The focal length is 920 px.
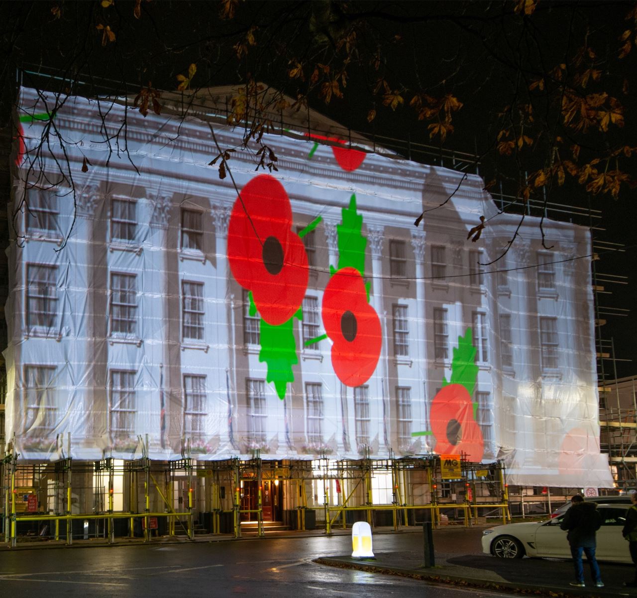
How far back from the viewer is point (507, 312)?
3444 centimetres

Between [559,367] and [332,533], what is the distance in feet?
38.3

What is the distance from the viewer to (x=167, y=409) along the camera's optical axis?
26734 millimetres

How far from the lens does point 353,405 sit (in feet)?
98.7

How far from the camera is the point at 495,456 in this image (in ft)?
105

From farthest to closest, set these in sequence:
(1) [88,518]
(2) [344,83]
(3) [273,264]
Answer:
1. (3) [273,264]
2. (1) [88,518]
3. (2) [344,83]

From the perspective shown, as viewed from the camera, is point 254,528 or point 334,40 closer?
point 334,40

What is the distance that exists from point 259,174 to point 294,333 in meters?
5.47

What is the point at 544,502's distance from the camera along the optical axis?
122 ft

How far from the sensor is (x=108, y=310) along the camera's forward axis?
26.6 metres

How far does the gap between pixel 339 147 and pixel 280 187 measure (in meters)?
3.03

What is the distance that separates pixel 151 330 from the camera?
26969 millimetres

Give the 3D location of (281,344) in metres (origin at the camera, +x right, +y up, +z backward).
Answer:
(-1.18, -1.45, -29.14)

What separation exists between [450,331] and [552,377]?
16.3 ft

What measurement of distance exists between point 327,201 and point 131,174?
268 inches

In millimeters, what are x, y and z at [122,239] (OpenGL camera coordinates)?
(-5866, 1766, -27422)

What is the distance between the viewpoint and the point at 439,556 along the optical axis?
1748 cm

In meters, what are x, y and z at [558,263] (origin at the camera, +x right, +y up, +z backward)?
(9.38, 1.37, -35.84)

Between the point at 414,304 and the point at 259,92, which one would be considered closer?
the point at 259,92

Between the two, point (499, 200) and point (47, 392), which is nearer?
point (47, 392)

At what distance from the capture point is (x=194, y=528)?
30.2 meters

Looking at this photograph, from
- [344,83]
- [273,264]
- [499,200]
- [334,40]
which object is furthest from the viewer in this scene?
[499,200]

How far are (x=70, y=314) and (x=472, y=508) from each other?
59.2 ft
